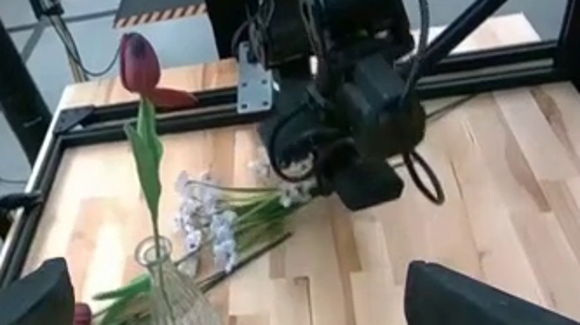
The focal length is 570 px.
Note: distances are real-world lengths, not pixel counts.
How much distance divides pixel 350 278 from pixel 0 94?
1428 millimetres

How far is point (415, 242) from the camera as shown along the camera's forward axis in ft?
2.137

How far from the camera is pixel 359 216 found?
0.686 meters

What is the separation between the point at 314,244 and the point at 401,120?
0.755 feet

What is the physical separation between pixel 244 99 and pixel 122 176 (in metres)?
0.213

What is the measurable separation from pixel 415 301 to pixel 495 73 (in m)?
0.773

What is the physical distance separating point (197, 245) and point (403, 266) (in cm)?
23.5

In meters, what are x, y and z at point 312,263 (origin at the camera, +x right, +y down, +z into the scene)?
(0.023, 0.113, 0.642)

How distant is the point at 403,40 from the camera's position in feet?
1.676

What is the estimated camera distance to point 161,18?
9.393 feet

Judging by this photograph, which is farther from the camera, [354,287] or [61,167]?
[61,167]

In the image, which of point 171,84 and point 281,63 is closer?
point 281,63

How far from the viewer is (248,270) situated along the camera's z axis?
643mm

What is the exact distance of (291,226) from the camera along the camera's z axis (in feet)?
2.240

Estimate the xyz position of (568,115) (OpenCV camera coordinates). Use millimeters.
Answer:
(340, -57, 772)

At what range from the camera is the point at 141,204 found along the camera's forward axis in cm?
74.0

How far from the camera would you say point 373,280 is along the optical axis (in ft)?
2.030

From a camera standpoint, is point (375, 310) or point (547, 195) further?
point (547, 195)

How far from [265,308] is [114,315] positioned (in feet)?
0.554

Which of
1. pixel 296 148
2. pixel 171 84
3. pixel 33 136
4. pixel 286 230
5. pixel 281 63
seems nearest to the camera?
pixel 296 148

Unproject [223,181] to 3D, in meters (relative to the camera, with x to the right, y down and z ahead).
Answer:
(-0.091, 0.026, 0.755)

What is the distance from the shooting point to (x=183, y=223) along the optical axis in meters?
0.702

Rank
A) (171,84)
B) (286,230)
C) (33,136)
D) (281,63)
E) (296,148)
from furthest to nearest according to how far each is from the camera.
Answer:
(33,136), (171,84), (281,63), (286,230), (296,148)
